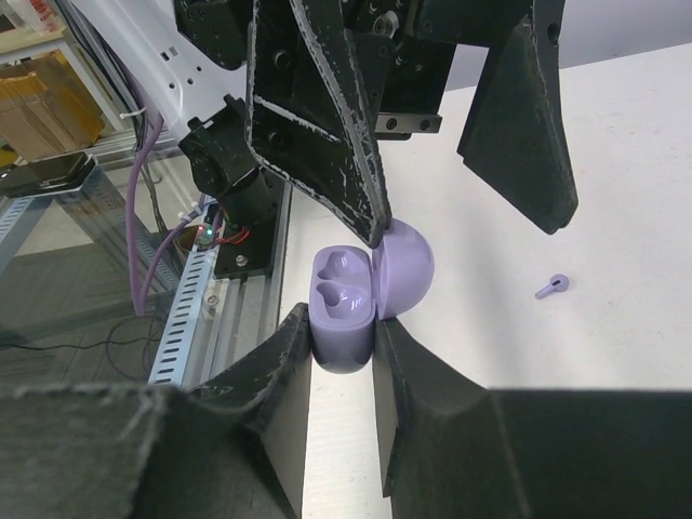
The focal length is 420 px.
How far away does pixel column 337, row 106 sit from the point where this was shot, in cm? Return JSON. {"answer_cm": 13.2}
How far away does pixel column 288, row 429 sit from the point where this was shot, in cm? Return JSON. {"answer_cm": 7.9}
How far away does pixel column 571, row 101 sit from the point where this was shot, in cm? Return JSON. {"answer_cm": 57.1}
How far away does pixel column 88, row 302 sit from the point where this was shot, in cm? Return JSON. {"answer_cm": 85.4}
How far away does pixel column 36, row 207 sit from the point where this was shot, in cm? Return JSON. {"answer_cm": 70.4}
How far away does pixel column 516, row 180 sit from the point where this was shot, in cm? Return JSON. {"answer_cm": 17.9}
